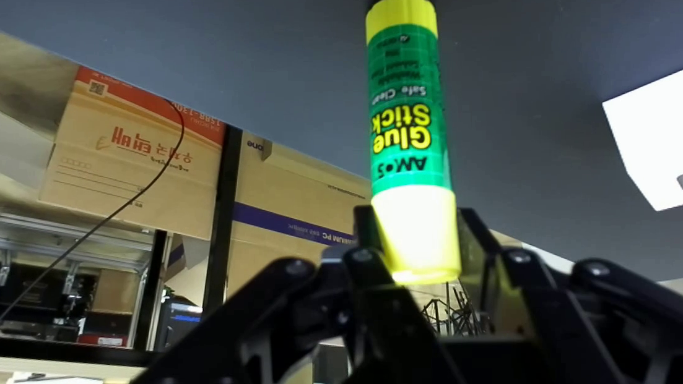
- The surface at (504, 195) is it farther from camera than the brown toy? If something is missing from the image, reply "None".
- None
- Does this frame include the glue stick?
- Yes.
